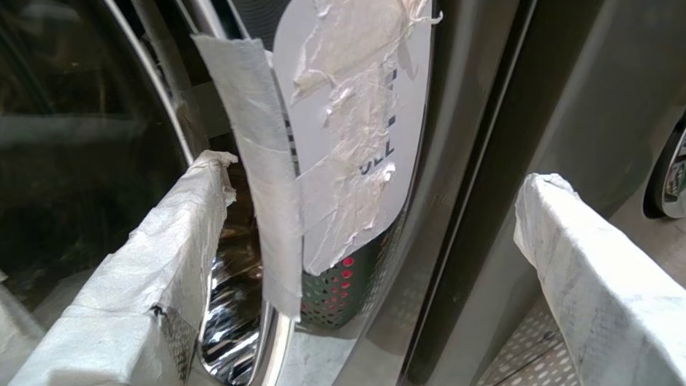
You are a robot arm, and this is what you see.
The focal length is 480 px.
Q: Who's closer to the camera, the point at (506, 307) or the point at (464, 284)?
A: The point at (464, 284).
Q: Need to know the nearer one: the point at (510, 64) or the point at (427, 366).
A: The point at (510, 64).
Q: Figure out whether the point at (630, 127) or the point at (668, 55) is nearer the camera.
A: The point at (668, 55).
